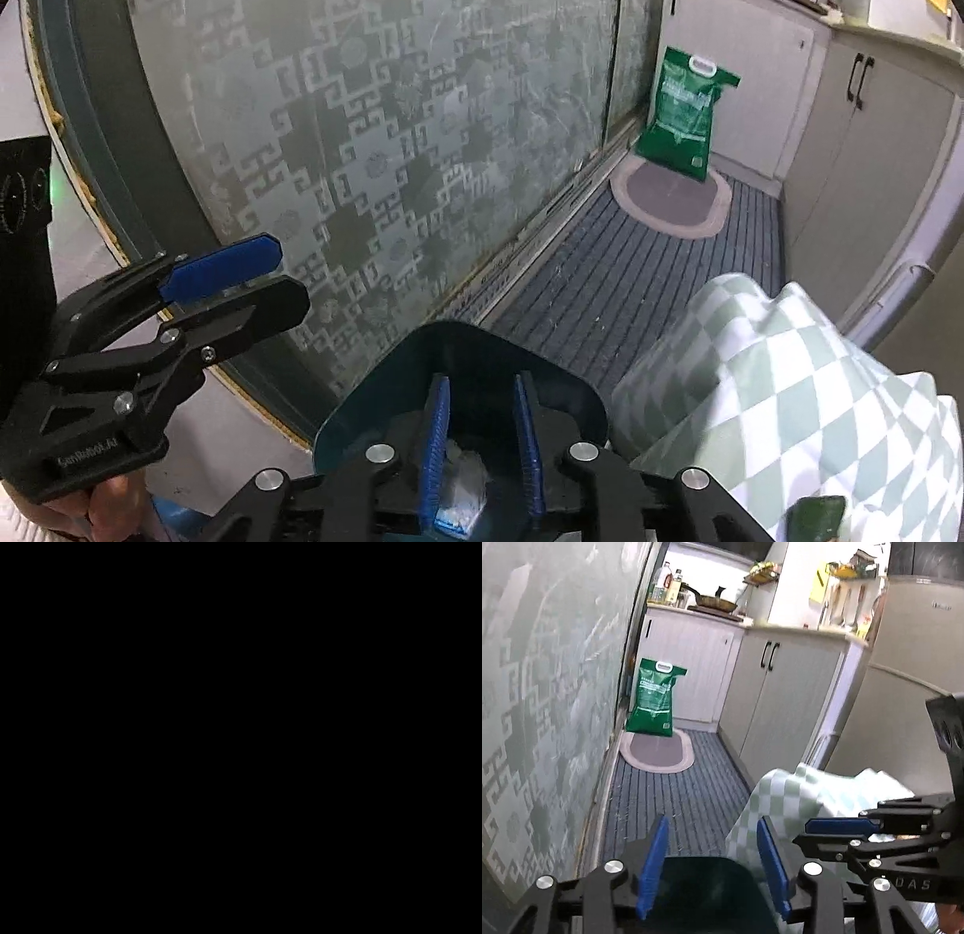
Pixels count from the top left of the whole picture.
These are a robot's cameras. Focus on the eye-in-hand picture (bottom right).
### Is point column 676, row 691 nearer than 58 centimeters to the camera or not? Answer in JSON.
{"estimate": false}

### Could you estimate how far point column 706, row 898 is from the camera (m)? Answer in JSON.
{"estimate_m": 0.380}

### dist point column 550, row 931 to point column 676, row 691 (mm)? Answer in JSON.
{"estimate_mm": 1459}

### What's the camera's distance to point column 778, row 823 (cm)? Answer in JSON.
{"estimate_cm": 31.6}

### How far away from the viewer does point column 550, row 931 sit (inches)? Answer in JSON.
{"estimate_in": 1.5}

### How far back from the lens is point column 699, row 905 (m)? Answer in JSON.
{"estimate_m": 0.388}

